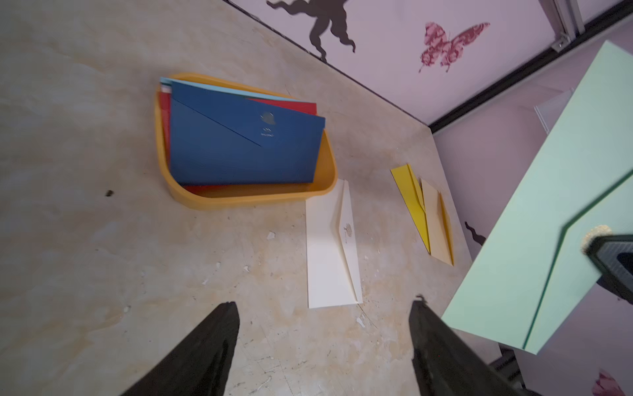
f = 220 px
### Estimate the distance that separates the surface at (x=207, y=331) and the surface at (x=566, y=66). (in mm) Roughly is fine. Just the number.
1028

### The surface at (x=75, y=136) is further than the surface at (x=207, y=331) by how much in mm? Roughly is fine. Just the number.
165

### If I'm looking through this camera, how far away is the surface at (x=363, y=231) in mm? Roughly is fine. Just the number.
452

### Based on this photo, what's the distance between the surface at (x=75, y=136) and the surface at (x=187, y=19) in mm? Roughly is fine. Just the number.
264

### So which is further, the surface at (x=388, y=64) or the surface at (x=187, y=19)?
surface at (x=388, y=64)

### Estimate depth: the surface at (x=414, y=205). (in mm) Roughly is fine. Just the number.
599

